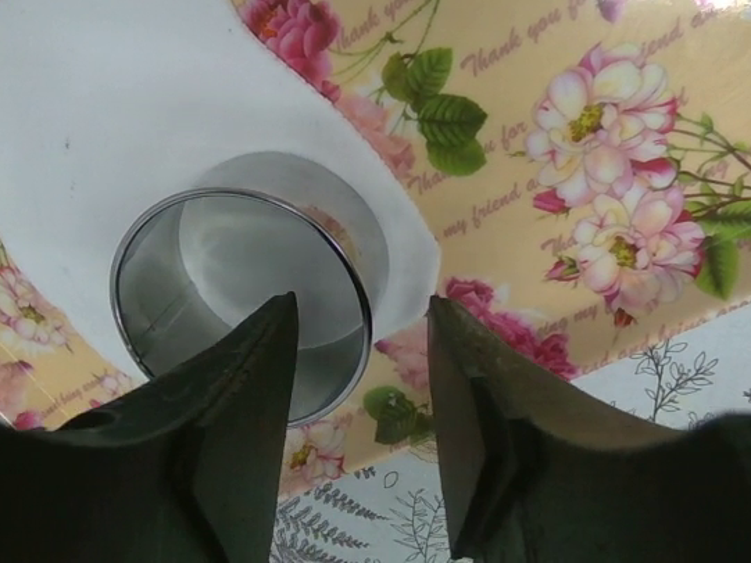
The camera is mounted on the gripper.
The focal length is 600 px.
Q: In gripper-forward terms, how far away is the tray at (622, 74) from the tips in m? A rough figure will do. Use a full sentence.
A: The along-axis distance from the fingertips to the tray at (622, 74) works out to 0.04 m.
Q: Do I correct left or right to get aligned with the tray at (622, 74)? Use a full sentence.
A: For alignment with the tray at (622, 74), the direction of travel is right.
